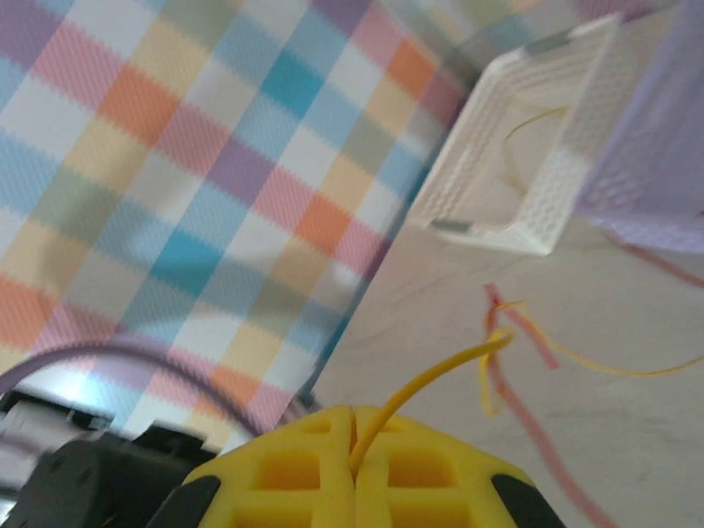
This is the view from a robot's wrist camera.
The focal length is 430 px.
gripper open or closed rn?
Closed, or very nearly.
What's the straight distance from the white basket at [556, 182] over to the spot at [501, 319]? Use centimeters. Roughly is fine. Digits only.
17
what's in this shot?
A wrist-camera view of yellow gripper fingers with a yellow cord at their tips, over a pale surface with red and yellow cords, a white basket, a purple basket and a colorful checkered cloth.
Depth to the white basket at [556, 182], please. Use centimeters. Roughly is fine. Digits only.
49
